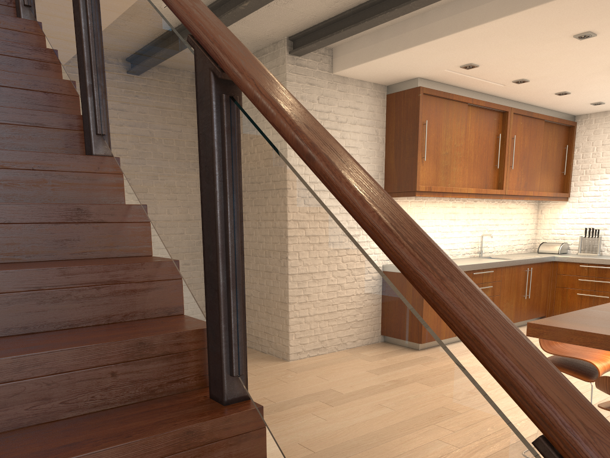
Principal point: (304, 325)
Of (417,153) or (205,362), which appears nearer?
(205,362)

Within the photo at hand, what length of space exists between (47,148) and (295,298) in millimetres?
1552

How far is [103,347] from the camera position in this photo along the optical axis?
1408mm

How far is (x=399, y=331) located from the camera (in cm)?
96

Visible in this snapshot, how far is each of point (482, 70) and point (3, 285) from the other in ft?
16.2

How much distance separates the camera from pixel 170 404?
4.85 ft

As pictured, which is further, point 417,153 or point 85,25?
point 417,153

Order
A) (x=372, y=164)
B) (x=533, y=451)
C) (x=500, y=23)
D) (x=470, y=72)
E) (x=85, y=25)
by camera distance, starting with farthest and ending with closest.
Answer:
(x=372, y=164) → (x=470, y=72) → (x=500, y=23) → (x=85, y=25) → (x=533, y=451)

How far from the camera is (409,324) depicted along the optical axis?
936 mm

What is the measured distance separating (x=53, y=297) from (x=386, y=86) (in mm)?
4944

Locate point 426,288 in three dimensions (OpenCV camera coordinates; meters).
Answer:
(0.20, -0.06, 0.84)

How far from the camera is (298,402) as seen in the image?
1241mm

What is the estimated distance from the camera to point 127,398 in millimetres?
1473

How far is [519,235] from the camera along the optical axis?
759 cm

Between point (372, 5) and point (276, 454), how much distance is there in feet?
11.1

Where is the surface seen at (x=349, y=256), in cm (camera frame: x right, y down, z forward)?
(9, -14, 104)

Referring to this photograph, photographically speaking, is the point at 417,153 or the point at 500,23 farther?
the point at 417,153

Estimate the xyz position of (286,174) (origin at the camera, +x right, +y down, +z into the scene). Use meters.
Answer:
(-0.04, -0.34, 1.16)

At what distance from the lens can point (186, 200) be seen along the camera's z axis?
5.12ft

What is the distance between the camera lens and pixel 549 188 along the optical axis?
7170 mm

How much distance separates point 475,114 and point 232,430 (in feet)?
18.6

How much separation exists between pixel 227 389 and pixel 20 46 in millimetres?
2109

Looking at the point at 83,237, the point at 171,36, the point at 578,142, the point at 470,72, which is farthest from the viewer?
the point at 578,142
